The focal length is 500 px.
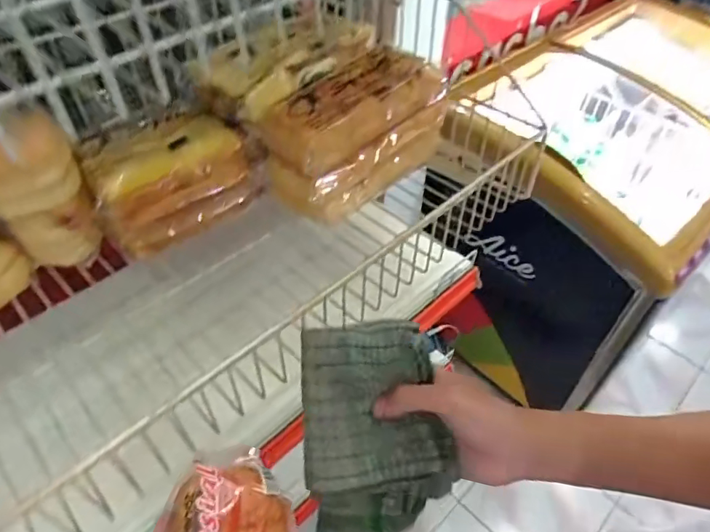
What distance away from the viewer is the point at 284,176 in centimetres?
59.4

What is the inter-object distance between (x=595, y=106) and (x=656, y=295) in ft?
2.52

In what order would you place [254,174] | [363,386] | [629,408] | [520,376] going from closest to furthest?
[363,386]
[254,174]
[520,376]
[629,408]

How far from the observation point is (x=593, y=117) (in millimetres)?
1519

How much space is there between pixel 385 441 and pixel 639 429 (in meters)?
0.19

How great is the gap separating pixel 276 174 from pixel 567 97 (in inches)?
44.37

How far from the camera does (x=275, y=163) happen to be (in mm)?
596

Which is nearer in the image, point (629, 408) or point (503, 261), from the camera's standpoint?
point (503, 261)

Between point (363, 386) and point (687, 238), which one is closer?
point (363, 386)

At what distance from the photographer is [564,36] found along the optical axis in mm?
1399

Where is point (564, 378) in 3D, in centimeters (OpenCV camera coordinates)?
(58.6, 31.5, 139.9)

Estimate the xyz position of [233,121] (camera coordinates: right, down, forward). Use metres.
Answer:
(-0.146, -0.173, 0.596)

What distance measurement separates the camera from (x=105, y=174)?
1.764 ft

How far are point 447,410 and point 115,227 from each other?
417 millimetres

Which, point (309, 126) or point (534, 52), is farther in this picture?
point (534, 52)

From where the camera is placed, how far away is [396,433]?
368mm

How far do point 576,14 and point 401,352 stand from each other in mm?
1509

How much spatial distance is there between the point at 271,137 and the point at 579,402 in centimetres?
95.5

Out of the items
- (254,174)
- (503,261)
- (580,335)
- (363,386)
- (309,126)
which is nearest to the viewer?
(363,386)

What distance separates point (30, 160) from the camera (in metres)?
0.46

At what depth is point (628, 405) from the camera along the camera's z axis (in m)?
1.65

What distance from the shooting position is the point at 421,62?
619mm

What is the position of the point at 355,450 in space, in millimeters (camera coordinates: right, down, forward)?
(0, 133, 359)
